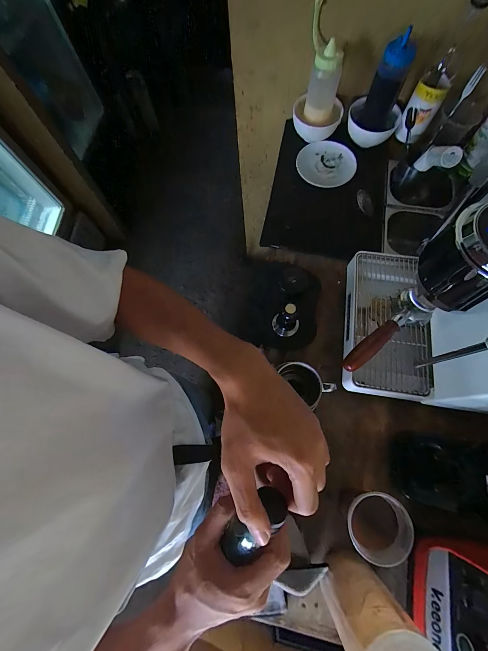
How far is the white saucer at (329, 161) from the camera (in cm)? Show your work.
Opposite edges: (295, 164), (356, 164)
Actual size ≈ 16.7 cm
Size in pixels = 356 - 295 = 61 px
Focal length ≈ 280 px
Depth = focal length · actual size / size in pixels = 280 · 16.7 / 61 = 76.7 cm
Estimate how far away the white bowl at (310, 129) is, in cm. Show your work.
Opposite edges: (292, 115), (343, 115)
Actual size ≈ 14.3 cm
Size in pixels = 343 - 292 = 51 px
Depth = focal length · actual size / size in pixels = 280 · 14.3 / 51 = 78.5 cm
